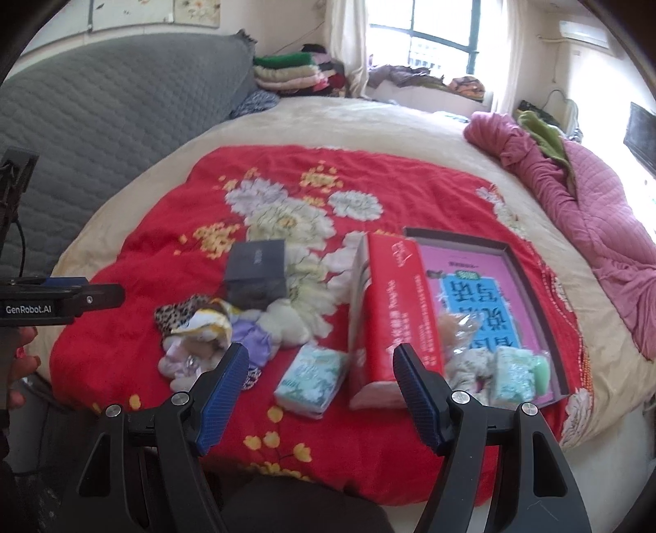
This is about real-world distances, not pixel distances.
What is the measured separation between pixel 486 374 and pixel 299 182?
0.515 meters

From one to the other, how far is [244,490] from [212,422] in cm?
20.9

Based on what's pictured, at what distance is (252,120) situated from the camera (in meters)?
0.967

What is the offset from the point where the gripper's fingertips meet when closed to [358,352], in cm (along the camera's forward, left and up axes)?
(9.1, -3.1, -2.8)

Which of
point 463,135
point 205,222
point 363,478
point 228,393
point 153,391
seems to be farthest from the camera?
point 463,135

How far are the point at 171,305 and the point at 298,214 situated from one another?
0.906 feet

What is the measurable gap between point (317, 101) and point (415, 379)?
1714 mm

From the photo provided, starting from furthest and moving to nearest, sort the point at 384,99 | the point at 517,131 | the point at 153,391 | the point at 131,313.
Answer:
the point at 384,99 > the point at 517,131 > the point at 131,313 > the point at 153,391

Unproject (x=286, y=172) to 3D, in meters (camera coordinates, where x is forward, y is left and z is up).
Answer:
(0.564, 0.088, 0.259)

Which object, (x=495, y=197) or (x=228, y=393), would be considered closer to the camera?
(x=228, y=393)

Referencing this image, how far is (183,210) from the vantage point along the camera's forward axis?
0.460 m

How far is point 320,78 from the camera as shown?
4.754 feet

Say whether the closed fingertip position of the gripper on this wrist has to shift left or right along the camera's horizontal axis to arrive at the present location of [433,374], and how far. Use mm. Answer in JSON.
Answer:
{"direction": "right", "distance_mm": 42}

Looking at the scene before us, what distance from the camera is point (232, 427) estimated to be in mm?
215

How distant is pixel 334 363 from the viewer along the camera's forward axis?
0.247m

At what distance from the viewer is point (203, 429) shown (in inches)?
2.49

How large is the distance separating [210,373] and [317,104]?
1.601 m

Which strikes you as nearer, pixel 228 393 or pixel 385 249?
pixel 228 393

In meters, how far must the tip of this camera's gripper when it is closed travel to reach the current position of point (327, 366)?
0.124

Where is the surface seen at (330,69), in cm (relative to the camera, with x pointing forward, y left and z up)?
(179.5, -7.2, 201.9)

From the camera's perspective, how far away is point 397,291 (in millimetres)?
235

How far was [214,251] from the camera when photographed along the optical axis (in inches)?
15.41

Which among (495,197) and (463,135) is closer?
(495,197)

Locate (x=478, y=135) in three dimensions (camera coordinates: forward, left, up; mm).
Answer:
(857, -713, 666)

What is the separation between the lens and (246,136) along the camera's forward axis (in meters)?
0.793

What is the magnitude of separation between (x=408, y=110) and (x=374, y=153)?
1.107 metres

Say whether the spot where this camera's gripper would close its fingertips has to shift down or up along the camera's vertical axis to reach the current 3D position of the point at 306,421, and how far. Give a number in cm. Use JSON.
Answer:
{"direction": "down", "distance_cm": 10.2}
